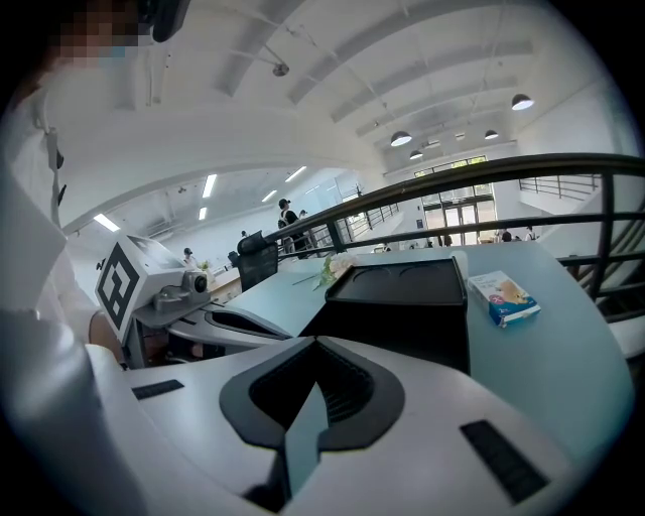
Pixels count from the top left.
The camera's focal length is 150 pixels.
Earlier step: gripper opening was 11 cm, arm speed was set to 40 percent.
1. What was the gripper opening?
11 cm
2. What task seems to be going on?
A gripper seems to be working with items on a table, perhaps the black container or the small packet.
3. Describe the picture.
A fisheye view over a gripper shows a pale table with a black container, a blue and white packet and some flowers, beside a dark railing in a bright white hall.
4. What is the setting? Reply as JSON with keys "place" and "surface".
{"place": "large white indoor hall with a railing", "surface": "pale blue-green tabletop"}
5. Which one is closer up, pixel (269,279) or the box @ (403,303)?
the box @ (403,303)
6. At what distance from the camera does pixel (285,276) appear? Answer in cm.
81.8cm
